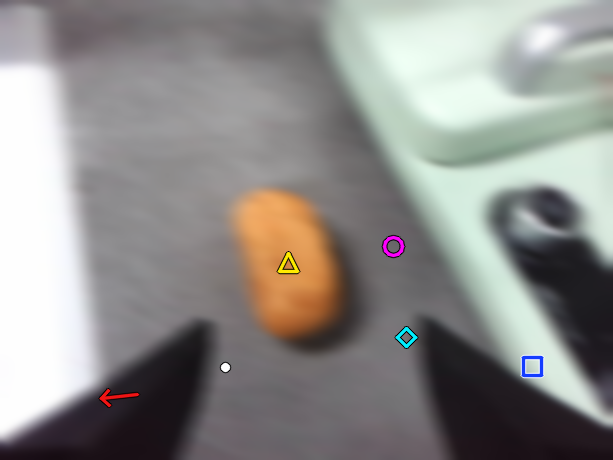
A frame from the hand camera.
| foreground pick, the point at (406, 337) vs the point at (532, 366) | The point at (532, 366) |
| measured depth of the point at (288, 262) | 23.1 cm |
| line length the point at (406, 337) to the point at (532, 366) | 7.1 cm |
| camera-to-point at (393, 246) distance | 29.0 cm |
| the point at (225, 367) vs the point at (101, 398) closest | The point at (101, 398) |
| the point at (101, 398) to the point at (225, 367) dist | 17.1 cm |
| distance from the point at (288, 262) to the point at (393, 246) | 8.9 cm |
